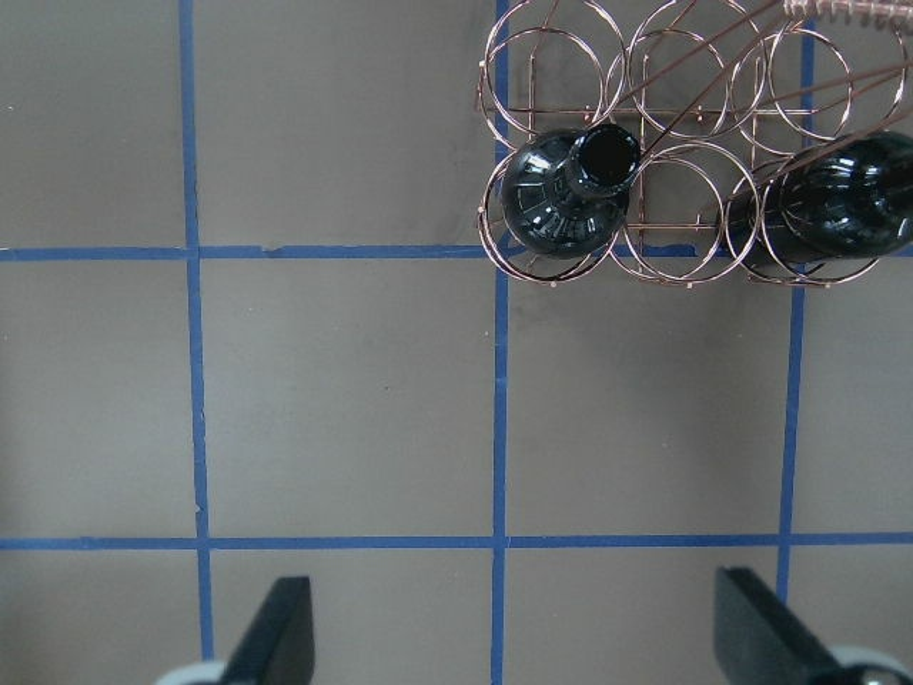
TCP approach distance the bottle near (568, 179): 0.148m
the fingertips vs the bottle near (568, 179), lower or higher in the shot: lower
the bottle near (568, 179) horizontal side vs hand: right
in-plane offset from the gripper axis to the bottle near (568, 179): right: 0.036m / up: 0.119m
